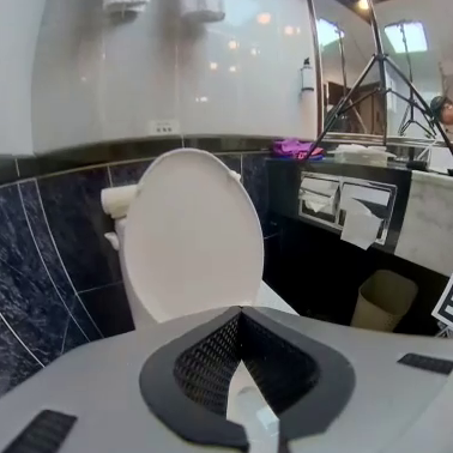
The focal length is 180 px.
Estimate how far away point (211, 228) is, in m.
0.449
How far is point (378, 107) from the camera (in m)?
0.700
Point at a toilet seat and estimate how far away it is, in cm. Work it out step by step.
Location: (192, 242)
Opposite edges: (122, 245), (256, 218)
Apparent size = √((256 - 122)² + (245 - 218)²) = 137 px
Actual size ≈ 33.6 cm
Distance = focal length × actual size / apparent size = 180 × 33.6 / 137 = 44.1 cm
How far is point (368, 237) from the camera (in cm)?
44.0
